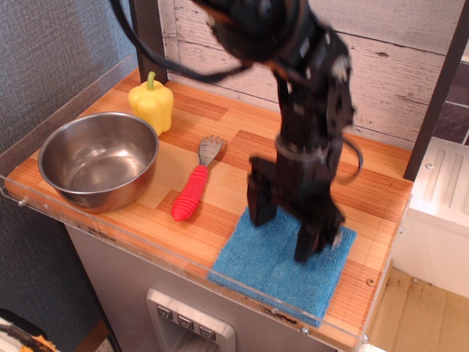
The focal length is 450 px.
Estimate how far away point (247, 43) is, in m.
0.22
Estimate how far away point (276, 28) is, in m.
0.21
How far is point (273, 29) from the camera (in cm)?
21.2
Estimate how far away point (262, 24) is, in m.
0.21
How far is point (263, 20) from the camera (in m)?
0.21
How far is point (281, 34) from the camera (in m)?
0.22
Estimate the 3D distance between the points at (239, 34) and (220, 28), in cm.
1.3
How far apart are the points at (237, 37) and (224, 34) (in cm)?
0.8
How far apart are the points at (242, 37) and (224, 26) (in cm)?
1.3
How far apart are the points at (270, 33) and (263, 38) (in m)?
0.004
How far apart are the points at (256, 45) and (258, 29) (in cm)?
0.9
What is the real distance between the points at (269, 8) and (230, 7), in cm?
2.7
